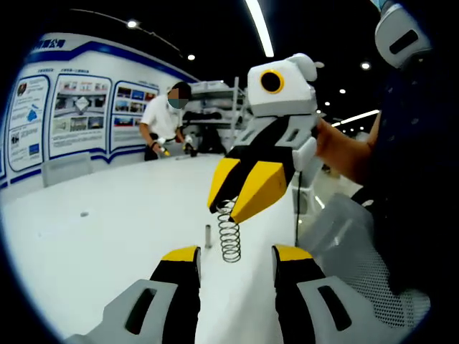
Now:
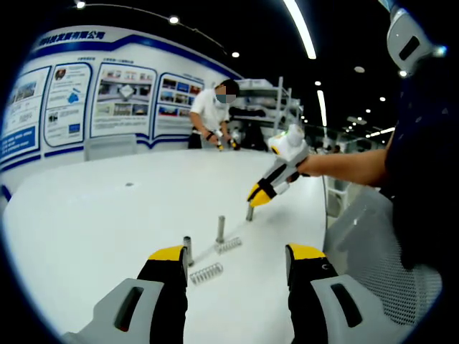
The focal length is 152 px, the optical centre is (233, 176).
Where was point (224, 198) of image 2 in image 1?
[180, 218]
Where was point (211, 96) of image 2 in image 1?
[164, 102]
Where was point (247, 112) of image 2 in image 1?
[203, 115]
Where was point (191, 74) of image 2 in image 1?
[146, 81]
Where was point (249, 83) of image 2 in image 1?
[204, 86]
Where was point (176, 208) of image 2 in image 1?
[131, 238]
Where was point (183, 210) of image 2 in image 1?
[139, 240]
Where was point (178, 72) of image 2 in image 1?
[133, 79]
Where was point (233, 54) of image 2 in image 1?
[189, 56]
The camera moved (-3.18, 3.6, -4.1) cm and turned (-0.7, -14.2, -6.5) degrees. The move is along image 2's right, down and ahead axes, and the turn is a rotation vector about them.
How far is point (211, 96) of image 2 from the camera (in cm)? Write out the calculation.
Match in image 1: (164, 102)
Lens distortion: too large to triangulate
Estimated depth ≈ 136.8 cm
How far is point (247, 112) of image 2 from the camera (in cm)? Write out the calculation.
Match in image 1: (203, 115)
Lens distortion: small
Without the rotation = (203, 115) rotated by (0.7, 14.2, 6.5) degrees = (248, 113)
Shift in x = 248 − 247 = 1 px, too small to triangulate
Estimated depth ≈ 243.5 cm
